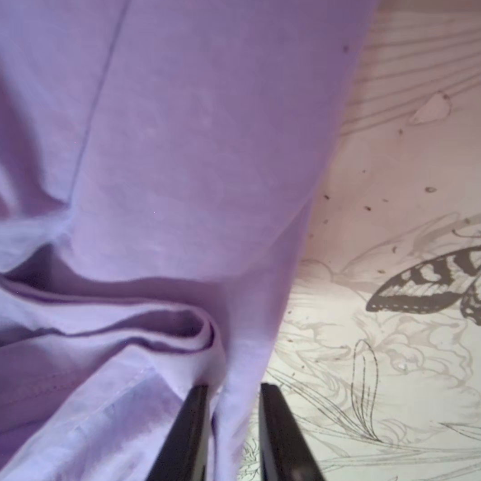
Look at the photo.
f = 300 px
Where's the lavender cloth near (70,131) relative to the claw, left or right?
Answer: Left.
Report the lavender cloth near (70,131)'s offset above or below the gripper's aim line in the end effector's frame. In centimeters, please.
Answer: Up by 7.4 centimeters.
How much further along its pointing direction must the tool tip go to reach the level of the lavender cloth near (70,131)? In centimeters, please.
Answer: 1.6 centimeters.
